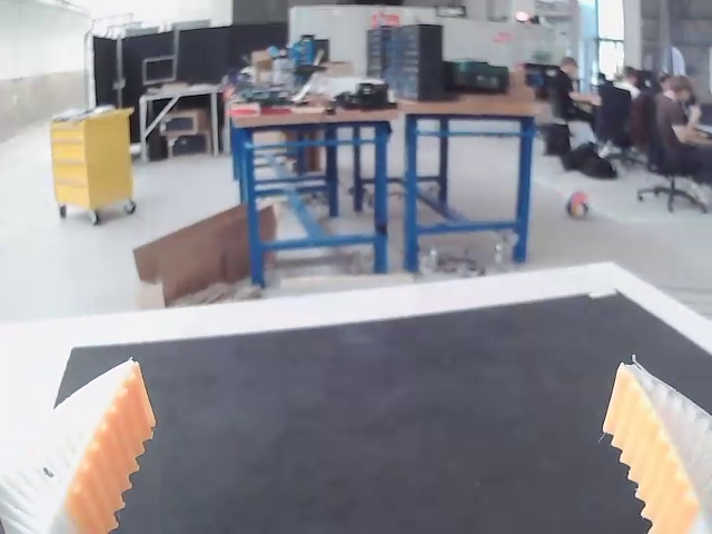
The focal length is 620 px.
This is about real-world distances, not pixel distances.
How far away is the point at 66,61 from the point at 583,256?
25.249ft

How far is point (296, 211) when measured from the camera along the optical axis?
4042 mm

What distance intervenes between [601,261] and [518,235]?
0.636m

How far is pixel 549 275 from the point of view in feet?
3.997

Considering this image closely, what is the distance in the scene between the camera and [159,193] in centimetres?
578.3

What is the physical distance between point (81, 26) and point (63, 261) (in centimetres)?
574.8

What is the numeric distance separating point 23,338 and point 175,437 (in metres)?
0.459

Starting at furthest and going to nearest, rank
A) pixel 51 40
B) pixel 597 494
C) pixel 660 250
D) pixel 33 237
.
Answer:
pixel 51 40, pixel 33 237, pixel 660 250, pixel 597 494

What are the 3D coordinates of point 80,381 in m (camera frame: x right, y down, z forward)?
(-0.446, 0.152, 0.792)

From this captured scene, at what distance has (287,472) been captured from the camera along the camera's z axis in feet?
2.068

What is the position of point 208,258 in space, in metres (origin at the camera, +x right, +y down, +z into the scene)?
(-0.924, -0.103, 3.136)

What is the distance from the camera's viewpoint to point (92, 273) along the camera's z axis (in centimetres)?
360.2

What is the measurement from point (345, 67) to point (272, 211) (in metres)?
1.234

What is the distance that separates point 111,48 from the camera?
7.259 metres

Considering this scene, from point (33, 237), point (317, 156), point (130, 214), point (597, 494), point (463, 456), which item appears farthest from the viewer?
point (317, 156)

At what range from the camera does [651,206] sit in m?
5.213

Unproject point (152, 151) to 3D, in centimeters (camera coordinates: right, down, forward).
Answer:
(-315.0, -172.3, 770.8)

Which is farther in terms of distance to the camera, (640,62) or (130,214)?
(640,62)

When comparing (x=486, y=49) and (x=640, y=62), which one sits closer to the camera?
(x=640, y=62)

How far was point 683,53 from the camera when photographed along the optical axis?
6.413 meters

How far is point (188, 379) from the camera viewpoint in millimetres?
815

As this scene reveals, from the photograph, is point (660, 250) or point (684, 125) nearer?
point (660, 250)

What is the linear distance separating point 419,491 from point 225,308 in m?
0.580
